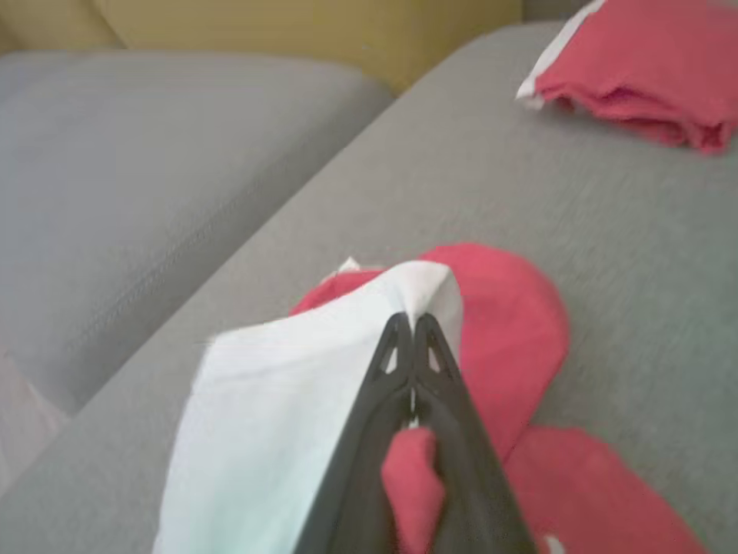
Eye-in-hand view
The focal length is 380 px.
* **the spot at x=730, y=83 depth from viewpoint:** 21.6 cm.
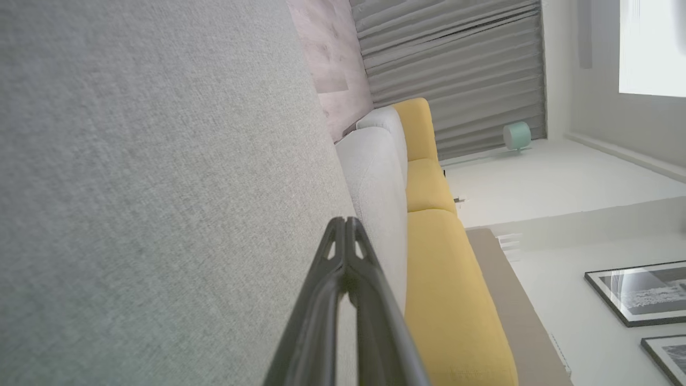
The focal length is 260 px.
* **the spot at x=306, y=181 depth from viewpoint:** 27.0 cm.
